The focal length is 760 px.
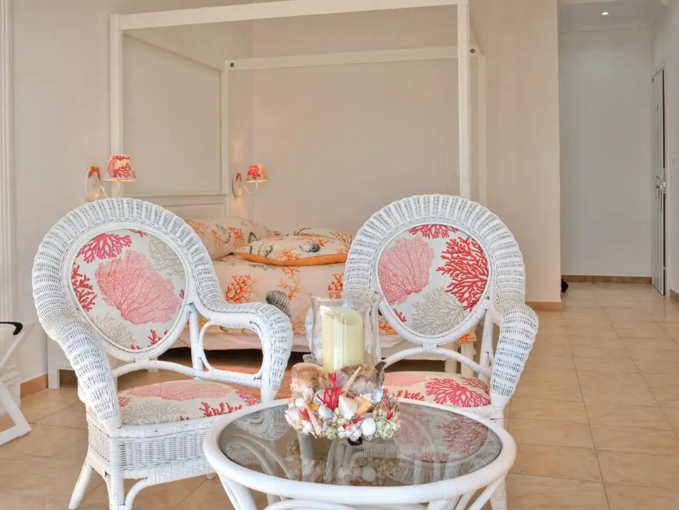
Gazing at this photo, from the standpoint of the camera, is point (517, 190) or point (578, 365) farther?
point (517, 190)

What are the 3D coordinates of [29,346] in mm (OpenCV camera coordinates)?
(-1509, 444, 3610)

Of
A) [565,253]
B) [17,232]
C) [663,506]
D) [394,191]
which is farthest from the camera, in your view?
[565,253]

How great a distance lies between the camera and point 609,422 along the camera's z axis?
325 cm

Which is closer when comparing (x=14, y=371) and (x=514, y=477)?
(x=514, y=477)

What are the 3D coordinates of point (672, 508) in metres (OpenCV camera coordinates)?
(1.00, 0.76, 2.33)

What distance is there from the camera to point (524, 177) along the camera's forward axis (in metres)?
6.33

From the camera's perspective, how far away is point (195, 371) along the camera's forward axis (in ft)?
7.66

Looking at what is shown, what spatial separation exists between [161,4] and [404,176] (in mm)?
2430

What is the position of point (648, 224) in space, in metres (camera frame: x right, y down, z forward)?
(3.22, -0.32, 8.12)

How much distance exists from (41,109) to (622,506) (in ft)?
9.89

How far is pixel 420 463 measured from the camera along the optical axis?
4.54 ft

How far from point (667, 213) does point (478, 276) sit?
18.1 ft

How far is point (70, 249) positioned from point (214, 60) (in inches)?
143

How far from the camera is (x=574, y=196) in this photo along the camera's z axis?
27.1 feet

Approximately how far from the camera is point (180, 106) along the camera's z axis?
16.5 feet

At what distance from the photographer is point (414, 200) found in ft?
8.47

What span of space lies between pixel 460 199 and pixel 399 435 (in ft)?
3.86

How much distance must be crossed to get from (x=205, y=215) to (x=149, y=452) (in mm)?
3586

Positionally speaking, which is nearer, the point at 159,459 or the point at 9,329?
the point at 159,459

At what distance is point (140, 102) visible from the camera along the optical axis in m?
4.52

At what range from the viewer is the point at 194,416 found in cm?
199

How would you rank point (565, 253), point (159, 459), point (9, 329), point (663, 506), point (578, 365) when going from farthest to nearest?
point (565, 253)
point (578, 365)
point (9, 329)
point (663, 506)
point (159, 459)
